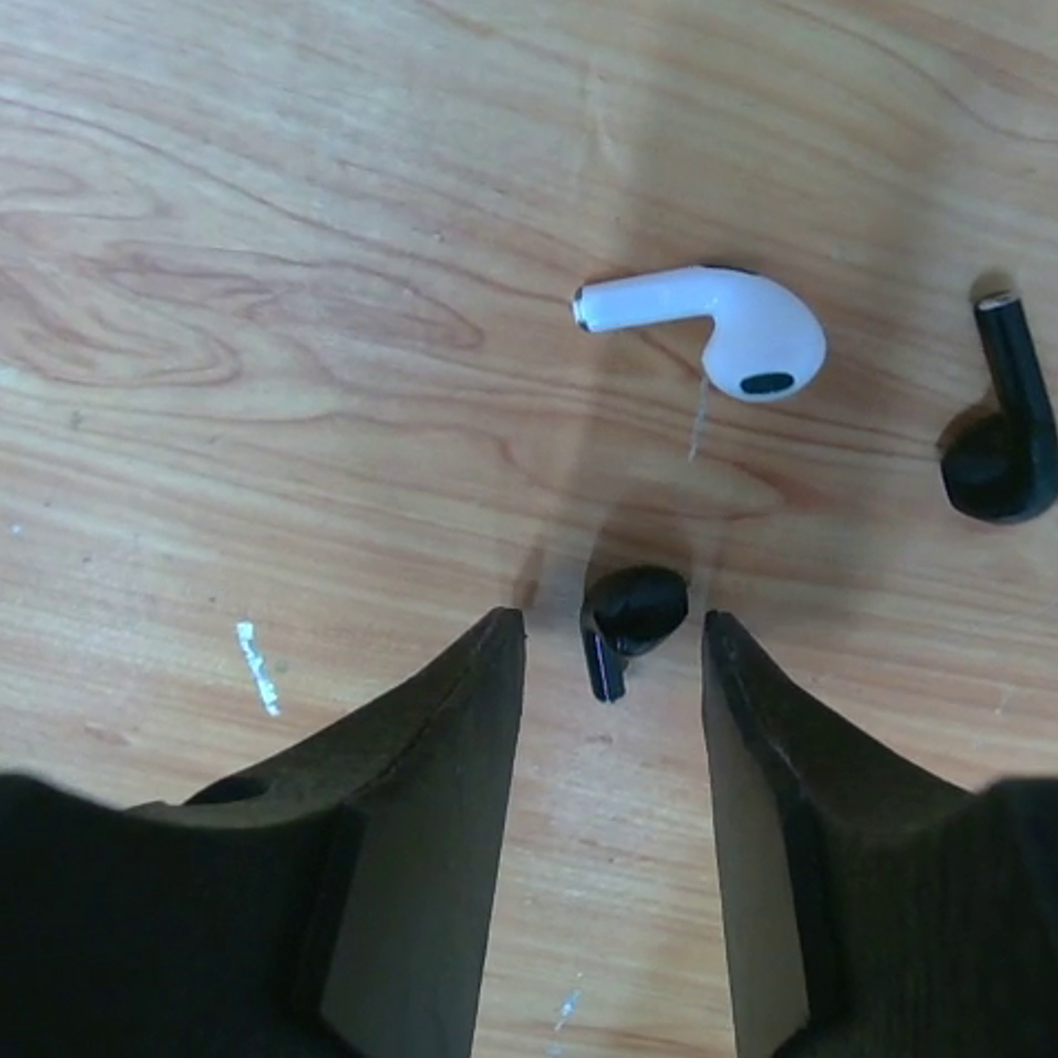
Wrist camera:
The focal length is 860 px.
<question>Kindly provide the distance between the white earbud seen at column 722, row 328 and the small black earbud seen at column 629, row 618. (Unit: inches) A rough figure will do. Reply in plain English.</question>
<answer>Roughly 2 inches.</answer>
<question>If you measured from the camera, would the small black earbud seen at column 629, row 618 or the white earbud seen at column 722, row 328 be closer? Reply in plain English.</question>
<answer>The white earbud, I think.</answer>
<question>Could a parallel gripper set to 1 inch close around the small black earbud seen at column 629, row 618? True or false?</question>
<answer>true</answer>
